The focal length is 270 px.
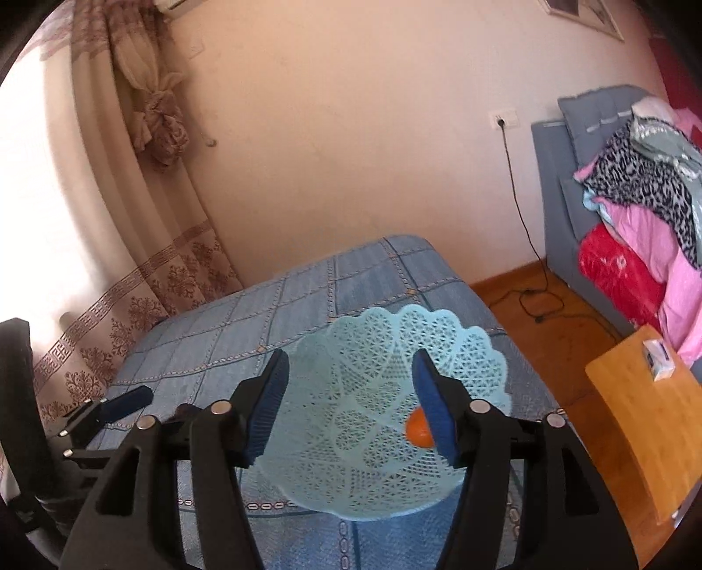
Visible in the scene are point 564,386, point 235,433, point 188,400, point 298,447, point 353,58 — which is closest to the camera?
point 235,433

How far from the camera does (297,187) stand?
1.15 metres

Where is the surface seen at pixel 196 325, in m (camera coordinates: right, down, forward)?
(-0.359, 0.090, 0.566)

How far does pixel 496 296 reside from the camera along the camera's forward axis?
1337mm

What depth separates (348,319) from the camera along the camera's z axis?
29.6cm

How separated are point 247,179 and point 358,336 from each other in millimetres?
1102

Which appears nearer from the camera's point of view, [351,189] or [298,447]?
[298,447]

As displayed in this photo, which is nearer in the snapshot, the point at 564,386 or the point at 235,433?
the point at 235,433

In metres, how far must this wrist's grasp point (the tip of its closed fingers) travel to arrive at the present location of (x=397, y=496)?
0.11

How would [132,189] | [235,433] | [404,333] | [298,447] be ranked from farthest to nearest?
1. [132,189]
2. [404,333]
3. [298,447]
4. [235,433]

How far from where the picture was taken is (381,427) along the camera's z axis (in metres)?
0.22

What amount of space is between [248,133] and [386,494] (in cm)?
129.6

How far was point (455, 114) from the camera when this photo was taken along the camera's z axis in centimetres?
98.4

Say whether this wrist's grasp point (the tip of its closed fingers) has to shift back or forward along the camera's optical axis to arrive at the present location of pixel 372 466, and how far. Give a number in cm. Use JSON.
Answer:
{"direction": "forward", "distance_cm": 5.9}

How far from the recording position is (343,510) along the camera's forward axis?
0.416 feet

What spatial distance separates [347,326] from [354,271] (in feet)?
0.76

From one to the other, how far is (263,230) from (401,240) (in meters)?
0.87

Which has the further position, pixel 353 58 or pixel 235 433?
pixel 353 58

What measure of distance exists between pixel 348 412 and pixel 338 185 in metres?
1.08

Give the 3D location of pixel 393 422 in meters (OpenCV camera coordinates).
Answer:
(0.042, 0.122, 0.220)

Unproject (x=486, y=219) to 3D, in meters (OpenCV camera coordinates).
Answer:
(0.714, -0.349, 1.225)

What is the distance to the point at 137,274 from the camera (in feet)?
2.17

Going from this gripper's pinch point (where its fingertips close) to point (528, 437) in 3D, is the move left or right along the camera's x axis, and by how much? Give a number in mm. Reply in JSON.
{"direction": "right", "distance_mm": 55}

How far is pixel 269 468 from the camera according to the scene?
0.523ft

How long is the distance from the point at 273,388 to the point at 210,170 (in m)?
1.31

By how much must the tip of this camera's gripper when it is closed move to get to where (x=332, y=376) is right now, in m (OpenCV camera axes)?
(-0.017, 0.058, 0.149)

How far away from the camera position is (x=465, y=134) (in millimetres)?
1028
